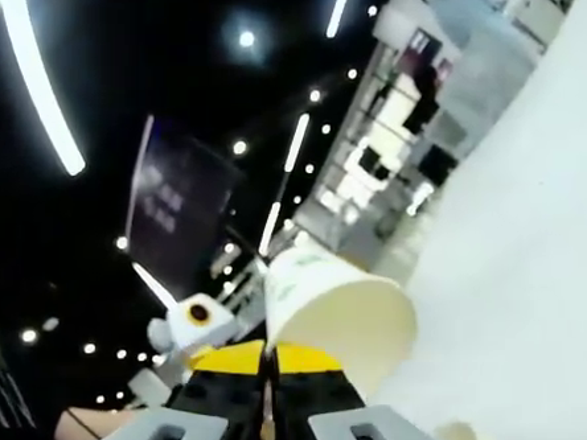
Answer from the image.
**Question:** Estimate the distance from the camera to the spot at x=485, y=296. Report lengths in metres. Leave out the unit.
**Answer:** 0.38

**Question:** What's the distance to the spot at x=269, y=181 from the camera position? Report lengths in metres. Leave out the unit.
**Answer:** 5.22

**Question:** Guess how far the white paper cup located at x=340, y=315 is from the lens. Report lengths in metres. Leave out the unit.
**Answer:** 0.11

